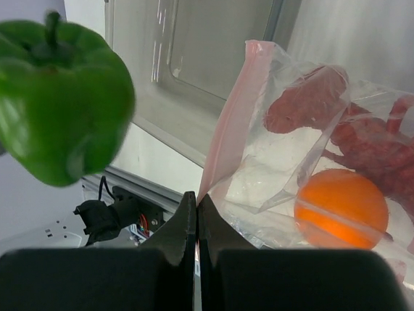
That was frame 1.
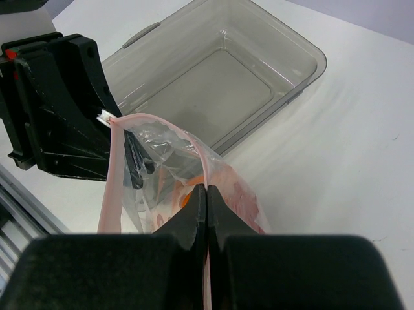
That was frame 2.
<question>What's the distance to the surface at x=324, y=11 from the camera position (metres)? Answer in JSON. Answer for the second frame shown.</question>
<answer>{"result_m": 0.582}</answer>
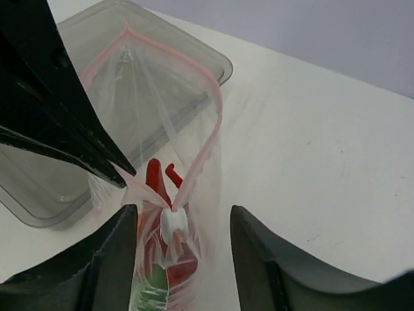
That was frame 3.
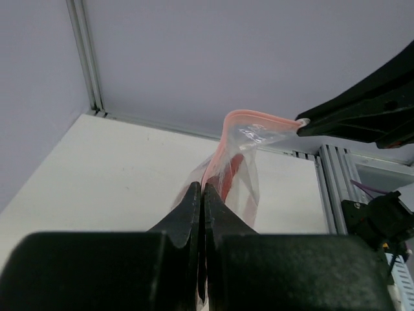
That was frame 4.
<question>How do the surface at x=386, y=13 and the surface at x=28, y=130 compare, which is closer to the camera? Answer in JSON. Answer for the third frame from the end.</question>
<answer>{"result": "surface at x=28, y=130"}</answer>
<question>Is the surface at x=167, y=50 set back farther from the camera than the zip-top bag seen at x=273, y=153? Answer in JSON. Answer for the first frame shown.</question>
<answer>{"result": true}</answer>
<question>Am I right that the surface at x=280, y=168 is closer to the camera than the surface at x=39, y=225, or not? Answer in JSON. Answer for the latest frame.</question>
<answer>{"result": false}</answer>
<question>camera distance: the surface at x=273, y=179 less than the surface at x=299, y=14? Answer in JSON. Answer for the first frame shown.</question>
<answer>{"result": true}</answer>
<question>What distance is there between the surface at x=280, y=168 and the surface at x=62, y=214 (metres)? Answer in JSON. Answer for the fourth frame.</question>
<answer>{"result_m": 0.554}</answer>
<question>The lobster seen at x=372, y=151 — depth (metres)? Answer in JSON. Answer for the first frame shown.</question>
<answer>{"result_m": 0.272}</answer>
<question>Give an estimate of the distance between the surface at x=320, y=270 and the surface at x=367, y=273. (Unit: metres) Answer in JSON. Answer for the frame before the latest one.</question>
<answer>{"result_m": 0.502}</answer>
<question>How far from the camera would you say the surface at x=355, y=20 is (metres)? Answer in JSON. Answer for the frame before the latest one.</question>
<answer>{"result_m": 0.673}</answer>
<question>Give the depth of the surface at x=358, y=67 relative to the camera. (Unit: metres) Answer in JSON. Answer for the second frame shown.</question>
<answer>{"result_m": 0.519}</answer>
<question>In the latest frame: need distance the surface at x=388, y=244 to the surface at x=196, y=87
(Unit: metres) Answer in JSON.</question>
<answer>{"result_m": 0.614}</answer>
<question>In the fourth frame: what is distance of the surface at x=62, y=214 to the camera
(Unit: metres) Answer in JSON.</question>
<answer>{"result_m": 0.529}</answer>
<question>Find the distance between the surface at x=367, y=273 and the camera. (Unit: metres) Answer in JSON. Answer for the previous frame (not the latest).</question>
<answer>{"result_m": 0.513}</answer>
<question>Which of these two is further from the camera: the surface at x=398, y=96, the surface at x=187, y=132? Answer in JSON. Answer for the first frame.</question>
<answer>{"result": "surface at x=187, y=132"}</answer>
